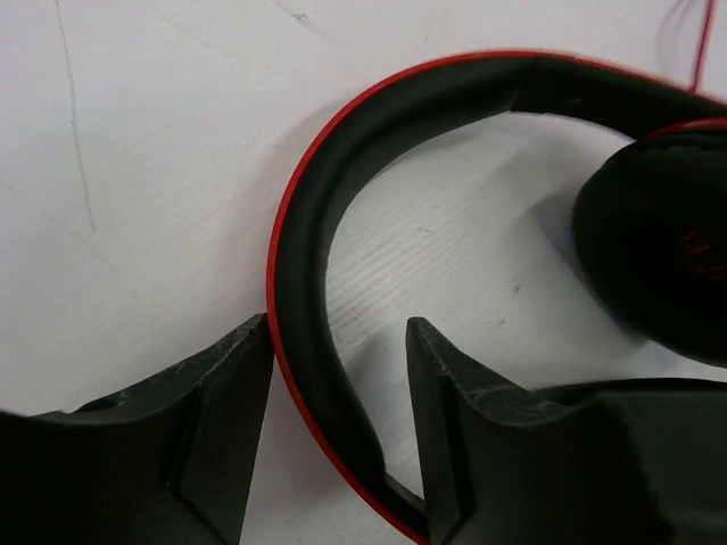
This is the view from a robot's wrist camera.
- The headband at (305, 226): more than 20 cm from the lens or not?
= no
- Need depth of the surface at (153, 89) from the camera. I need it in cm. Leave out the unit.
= 16.5
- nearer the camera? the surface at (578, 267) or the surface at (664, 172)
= surface at (664, 172)
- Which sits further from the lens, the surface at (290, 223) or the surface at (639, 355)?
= surface at (639, 355)
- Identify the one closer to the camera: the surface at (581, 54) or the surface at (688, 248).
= surface at (688, 248)
